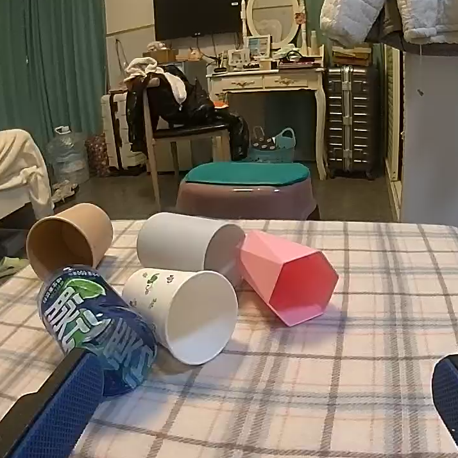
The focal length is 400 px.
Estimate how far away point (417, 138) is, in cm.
123.0
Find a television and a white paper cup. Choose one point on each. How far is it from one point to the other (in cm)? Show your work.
Television: pixel (197, 9), depth ≈ 260.0 cm
White paper cup: pixel (190, 310), depth ≈ 28.7 cm
Gap in the image plane ≈ 185.5 cm
Depth gap = 260.0 − 28.7 = 231.3 cm
Distance = √(gap in the image plane² + depth gap²) = √(185.5² + 231.3²) = 296.5 cm
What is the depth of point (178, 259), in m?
0.35
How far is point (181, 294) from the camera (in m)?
0.28
